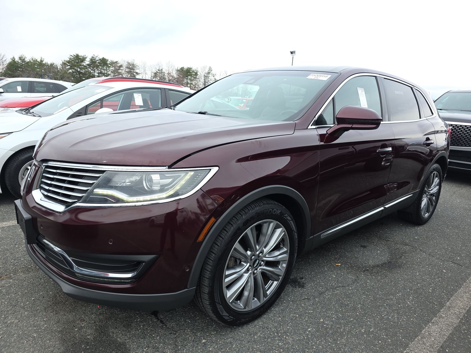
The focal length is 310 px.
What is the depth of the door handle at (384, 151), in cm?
259.5
